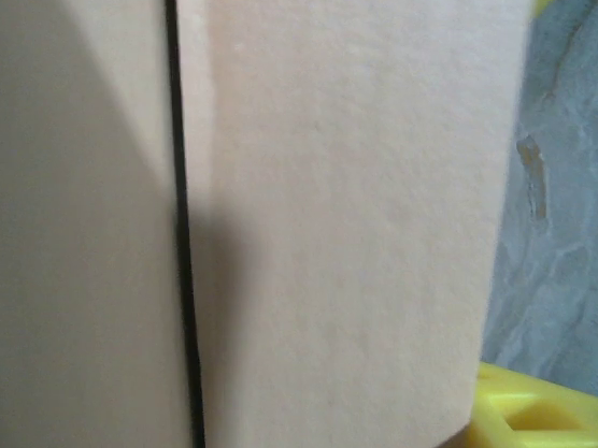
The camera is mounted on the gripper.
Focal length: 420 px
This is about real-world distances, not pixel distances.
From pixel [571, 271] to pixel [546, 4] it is 0.08 m.
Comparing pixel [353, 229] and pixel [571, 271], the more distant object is pixel [571, 271].
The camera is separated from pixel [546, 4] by 0.11 m.
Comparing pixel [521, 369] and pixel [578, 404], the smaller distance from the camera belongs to pixel [578, 404].
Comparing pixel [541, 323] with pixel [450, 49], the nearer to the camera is pixel [450, 49].
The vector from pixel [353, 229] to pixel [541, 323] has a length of 0.10 m.
